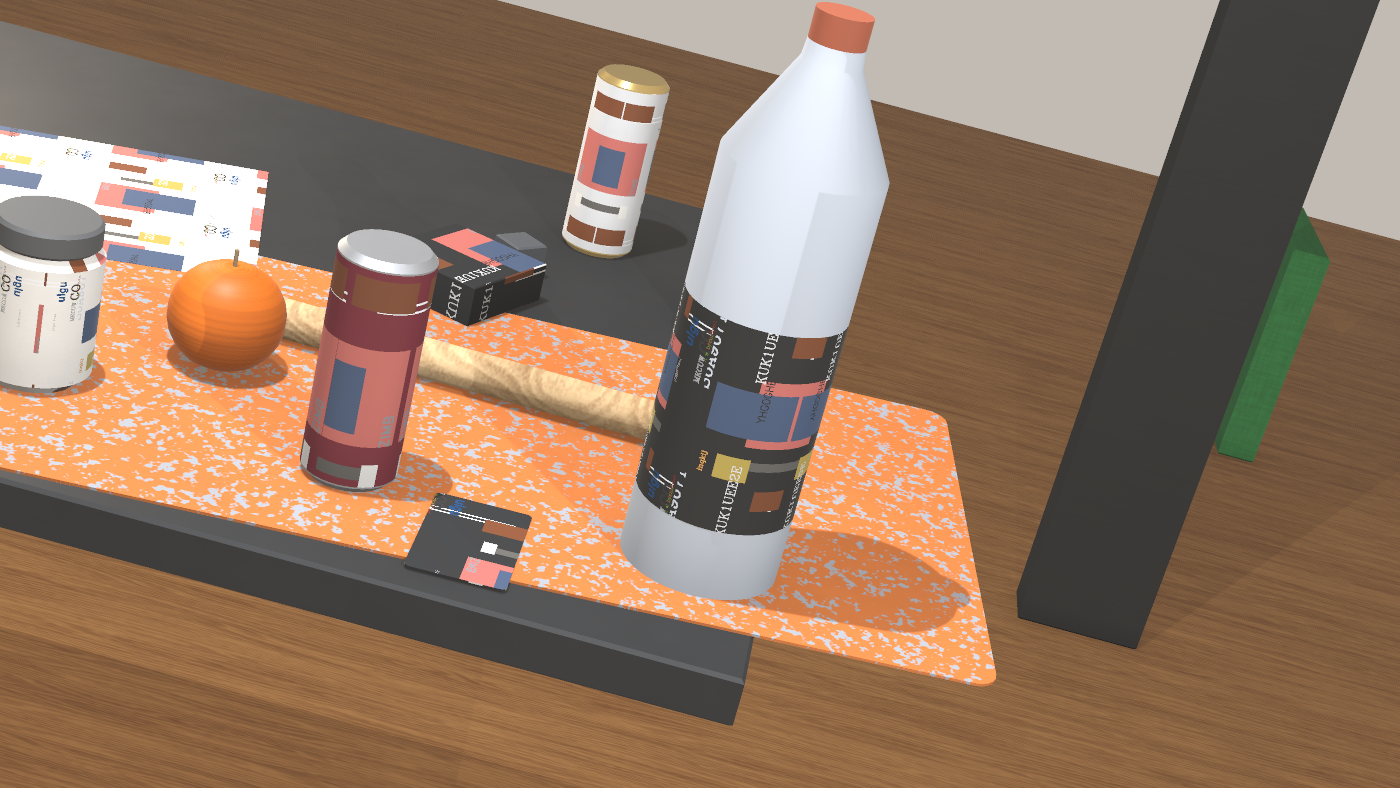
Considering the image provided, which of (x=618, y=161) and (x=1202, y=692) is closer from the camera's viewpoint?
(x=618, y=161)

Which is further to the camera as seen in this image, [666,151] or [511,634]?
[666,151]

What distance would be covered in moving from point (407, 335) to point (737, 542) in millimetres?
203

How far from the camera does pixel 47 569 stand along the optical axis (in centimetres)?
262.9

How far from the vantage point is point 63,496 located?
104.4 cm

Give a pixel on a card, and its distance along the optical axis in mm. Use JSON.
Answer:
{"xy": [469, 541], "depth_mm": 1093}

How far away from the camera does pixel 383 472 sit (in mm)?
1113

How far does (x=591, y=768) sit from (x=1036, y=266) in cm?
247.5

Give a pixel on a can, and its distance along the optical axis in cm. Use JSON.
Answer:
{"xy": [368, 359], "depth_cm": 107.7}

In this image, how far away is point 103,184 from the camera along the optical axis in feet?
4.664

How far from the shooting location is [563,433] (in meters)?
1.239

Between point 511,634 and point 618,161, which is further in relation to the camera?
point 618,161

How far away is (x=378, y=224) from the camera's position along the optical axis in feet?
4.858

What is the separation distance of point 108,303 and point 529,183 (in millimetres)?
457

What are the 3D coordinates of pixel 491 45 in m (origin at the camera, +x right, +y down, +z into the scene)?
(-0.531, -0.887, 5.286)

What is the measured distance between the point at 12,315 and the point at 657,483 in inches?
13.96

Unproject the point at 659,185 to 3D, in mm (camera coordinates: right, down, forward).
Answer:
(-90, -461, 4589)

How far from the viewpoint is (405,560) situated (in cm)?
106.0

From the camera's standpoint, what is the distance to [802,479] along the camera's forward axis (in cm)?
110.2
